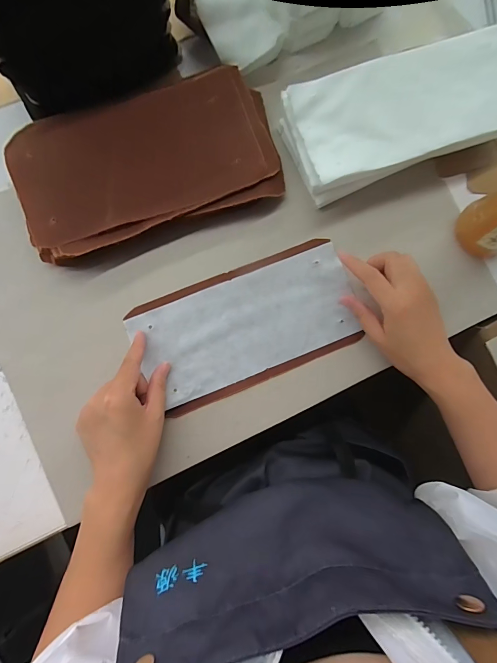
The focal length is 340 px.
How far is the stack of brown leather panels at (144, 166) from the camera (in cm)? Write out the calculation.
Edges: (19, 201), (268, 121)
True span ≈ 28.9 cm
Span in pixels = √((268 - 19)² + (201 - 121)²) = 262 px
Depth = focal length × true span / span in pixels = 340 × 28.9 / 262 = 37.5 cm
